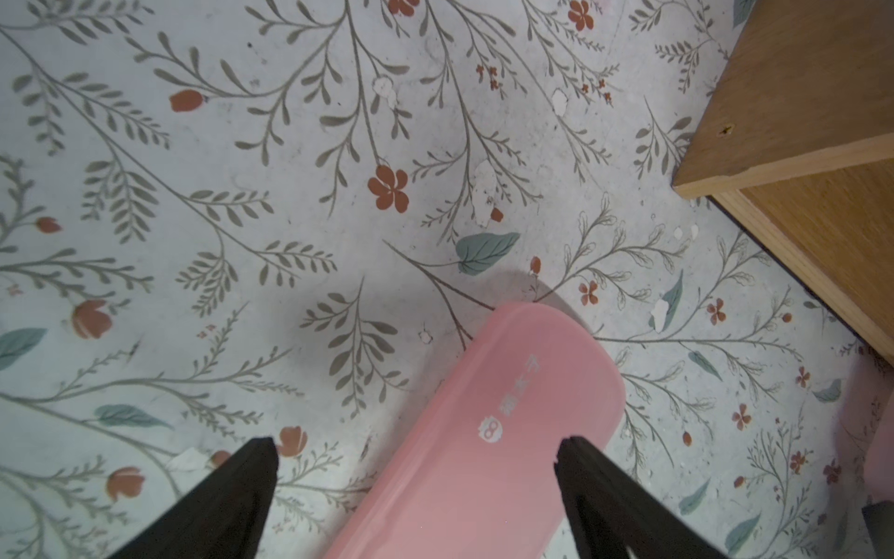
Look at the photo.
What forward distance along the gripper's axis separates the fingertips from the pink case at (463,497) (millimetres)?
10 mm
The pink case at (463,497) left of the gripper? Answer yes or no.
no
For the hand to aim right at the pink case at (463,497), up or down according to its camera?
down
